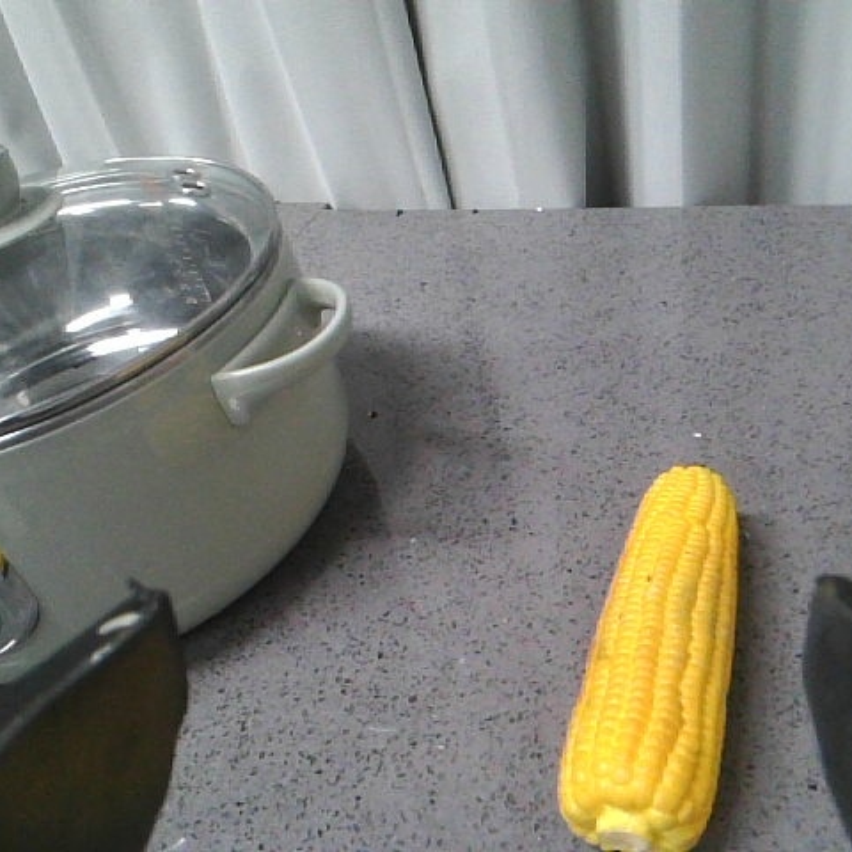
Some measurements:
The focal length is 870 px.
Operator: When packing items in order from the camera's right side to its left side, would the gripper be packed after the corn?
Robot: Yes
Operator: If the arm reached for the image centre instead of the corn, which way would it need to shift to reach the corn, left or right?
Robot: Right
